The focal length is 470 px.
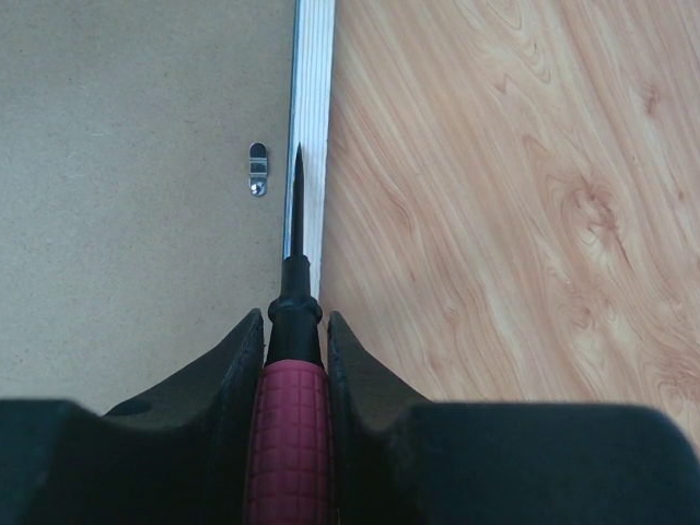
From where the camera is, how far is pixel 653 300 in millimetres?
282

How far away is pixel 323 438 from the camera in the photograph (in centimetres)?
10.6

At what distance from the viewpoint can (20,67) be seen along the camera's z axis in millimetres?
181

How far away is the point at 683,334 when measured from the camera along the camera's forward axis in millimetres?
289

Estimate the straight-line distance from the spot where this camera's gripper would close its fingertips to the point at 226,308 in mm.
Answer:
72

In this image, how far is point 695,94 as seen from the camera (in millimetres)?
283

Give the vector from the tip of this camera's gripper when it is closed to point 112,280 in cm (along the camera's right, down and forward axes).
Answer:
(-8.5, -1.1, 4.6)

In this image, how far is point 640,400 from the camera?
0.283 meters

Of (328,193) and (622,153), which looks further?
(622,153)

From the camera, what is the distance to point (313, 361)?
0.399 ft

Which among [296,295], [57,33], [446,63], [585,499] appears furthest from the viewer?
[446,63]

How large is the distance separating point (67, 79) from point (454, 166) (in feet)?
0.598

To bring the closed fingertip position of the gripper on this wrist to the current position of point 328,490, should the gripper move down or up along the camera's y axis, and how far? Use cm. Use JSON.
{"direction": "down", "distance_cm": 2.9}

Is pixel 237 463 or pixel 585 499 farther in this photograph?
pixel 237 463

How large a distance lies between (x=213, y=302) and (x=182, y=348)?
0.081 feet

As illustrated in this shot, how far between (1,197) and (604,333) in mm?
307

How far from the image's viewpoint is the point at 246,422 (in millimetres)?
107

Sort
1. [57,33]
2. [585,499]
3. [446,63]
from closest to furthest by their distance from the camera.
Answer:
[585,499], [57,33], [446,63]

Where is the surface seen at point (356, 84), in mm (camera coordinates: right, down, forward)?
(3, -86, 228)

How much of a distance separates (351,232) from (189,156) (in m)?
0.083

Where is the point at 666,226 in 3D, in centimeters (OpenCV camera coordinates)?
(18.1, -2.0, 28.2)

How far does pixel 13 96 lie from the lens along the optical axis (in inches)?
7.11

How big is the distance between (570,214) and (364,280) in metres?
0.122

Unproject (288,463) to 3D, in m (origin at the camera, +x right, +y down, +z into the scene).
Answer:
(-0.013, 0.043, 0.099)

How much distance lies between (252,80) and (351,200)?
72mm

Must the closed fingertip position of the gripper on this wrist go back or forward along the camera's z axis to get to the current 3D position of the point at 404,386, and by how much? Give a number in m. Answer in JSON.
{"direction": "back", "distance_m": 0.062}
